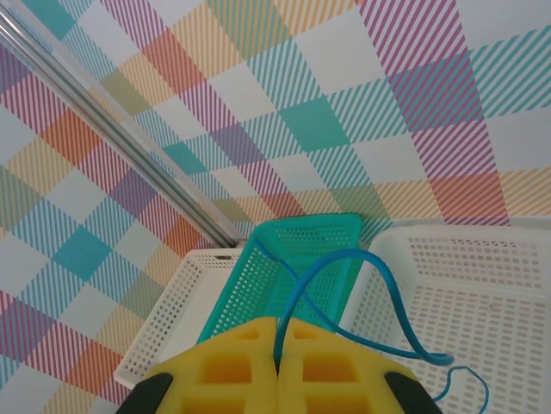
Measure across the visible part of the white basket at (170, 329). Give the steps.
Actual size ≈ 32.5 cm
Opposite edges: (146, 371), (220, 249)
Size in the image = sqrt((220 - 146)^2 + (371 - 249)^2) = 143 px
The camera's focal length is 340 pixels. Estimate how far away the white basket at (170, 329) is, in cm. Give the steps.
Depth = focal length * actual size / size in the image = 340 * 32.5 / 143 = 77.3 cm
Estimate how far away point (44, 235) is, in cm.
66.4
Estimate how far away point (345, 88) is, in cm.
43.8
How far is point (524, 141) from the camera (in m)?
0.39
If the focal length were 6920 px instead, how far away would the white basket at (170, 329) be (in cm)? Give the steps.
Depth = focal length * actual size / size in the image = 6920 * 32.5 / 143 = 1572.7 cm
